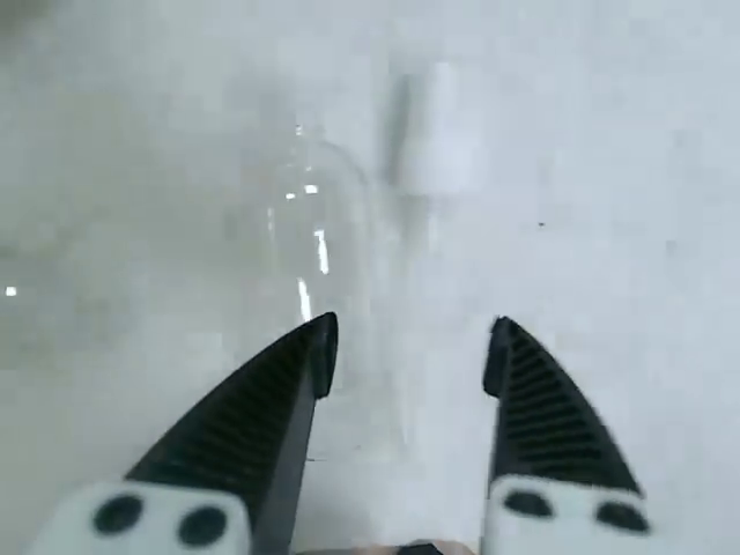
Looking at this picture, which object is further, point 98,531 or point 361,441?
point 361,441

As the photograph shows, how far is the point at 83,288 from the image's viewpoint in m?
0.193

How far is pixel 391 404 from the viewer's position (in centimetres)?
20.0

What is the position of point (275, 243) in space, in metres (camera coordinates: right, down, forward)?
(-0.038, -0.012, 0.187)

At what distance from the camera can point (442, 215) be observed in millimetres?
183

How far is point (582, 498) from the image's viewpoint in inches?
2.97

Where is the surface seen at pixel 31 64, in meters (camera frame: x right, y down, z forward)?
(-0.117, -0.072, 0.174)

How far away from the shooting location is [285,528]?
0.309 ft

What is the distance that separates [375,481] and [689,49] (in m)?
0.190

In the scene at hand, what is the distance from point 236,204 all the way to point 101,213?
4.9 cm

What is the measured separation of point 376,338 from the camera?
19.4cm

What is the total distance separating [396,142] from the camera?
0.177 meters

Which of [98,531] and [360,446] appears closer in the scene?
[98,531]

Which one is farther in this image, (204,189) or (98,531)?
(204,189)

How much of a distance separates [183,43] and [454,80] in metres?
0.090

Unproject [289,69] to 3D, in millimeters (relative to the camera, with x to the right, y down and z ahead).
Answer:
(-30, -69, 173)

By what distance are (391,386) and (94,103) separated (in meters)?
0.144

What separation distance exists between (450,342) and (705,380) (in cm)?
9.5

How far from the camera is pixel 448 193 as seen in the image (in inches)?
7.11

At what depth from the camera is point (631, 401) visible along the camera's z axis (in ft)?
0.646

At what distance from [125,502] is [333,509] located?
152 millimetres
